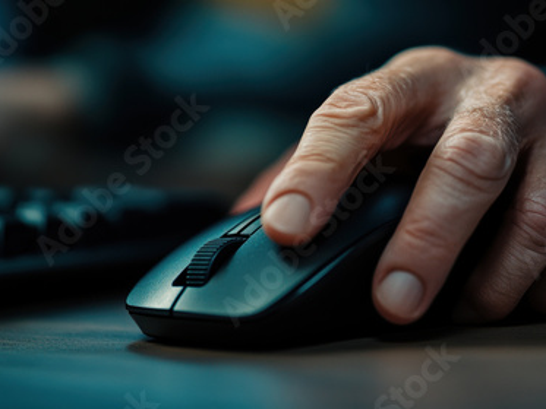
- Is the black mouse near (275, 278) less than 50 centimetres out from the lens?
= Yes.
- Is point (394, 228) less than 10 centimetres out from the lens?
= No.
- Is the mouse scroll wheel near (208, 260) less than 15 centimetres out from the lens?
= No.
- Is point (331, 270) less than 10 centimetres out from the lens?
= No.
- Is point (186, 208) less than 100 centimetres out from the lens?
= Yes.
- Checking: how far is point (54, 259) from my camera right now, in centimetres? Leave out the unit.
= 34.9
